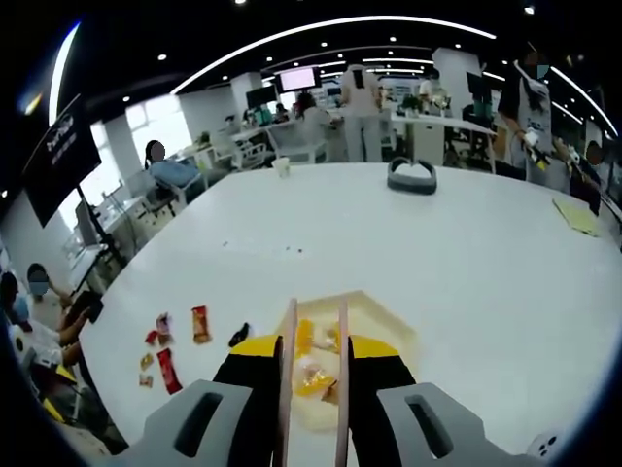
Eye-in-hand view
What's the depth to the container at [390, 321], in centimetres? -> 27.2 cm.
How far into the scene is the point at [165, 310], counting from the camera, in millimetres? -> 376 mm.
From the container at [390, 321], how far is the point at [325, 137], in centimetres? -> 247.2 cm.
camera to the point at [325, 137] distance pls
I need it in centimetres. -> 231.6 cm.
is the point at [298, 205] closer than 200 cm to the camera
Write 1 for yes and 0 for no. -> 1
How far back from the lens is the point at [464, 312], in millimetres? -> 265 mm.
